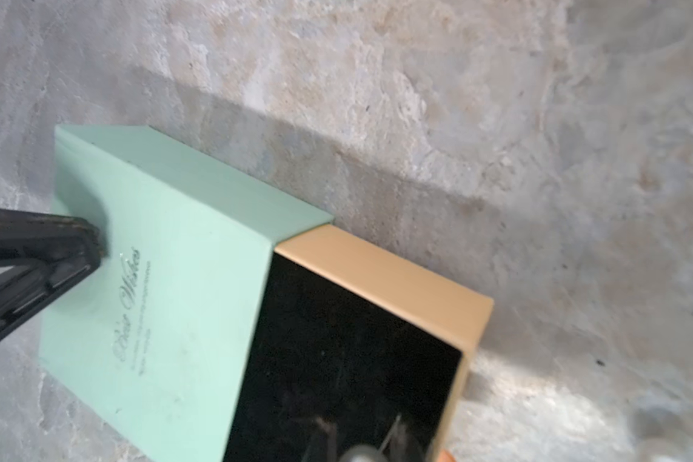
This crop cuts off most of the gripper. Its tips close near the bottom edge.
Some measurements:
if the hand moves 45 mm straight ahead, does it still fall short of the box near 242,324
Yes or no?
No.
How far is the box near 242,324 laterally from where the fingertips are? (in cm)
3.6 cm left.
